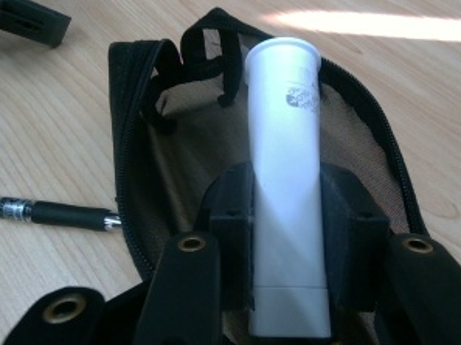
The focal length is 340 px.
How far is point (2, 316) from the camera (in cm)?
15.3
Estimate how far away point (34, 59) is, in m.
0.238
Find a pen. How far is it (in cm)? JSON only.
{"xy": [31, 210], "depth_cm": 16.9}
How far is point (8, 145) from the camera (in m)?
0.201
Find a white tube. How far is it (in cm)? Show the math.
Pixel: (284, 146)
Edges: (284, 37), (290, 336)
Size in pixels = sqrt((290 - 284)^2 + (336 - 37)^2) = 299 px
Actual size: about 9.8 cm
Depth = focal length * actual size / size in pixels = 340 * 9.8 / 299 = 11.1 cm
